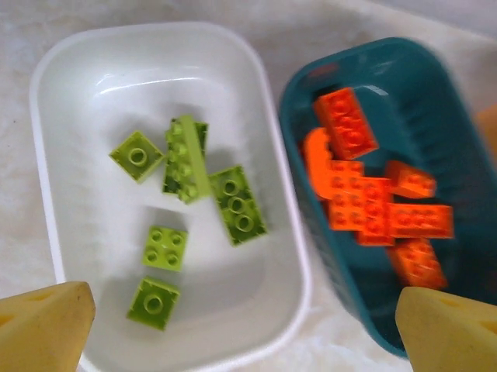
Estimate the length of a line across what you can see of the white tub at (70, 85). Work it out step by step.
Actual span ~ 16.5 cm
Opposite edges: (46, 217), (291, 180)
Span in pixels = sqrt((291 - 46)**2 + (217 - 180)**2) = 248 px
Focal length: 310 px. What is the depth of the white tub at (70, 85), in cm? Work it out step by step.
Distance from the camera = focal length * actual span / span in pixels = 310 * 16.5 / 248 = 20.6 cm
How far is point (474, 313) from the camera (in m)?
0.072
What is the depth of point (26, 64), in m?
0.263
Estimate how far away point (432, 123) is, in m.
0.294
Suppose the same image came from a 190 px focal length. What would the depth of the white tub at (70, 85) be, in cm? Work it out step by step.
Distance from the camera = focal length * actual span / span in pixels = 190 * 16.5 / 248 = 12.6 cm
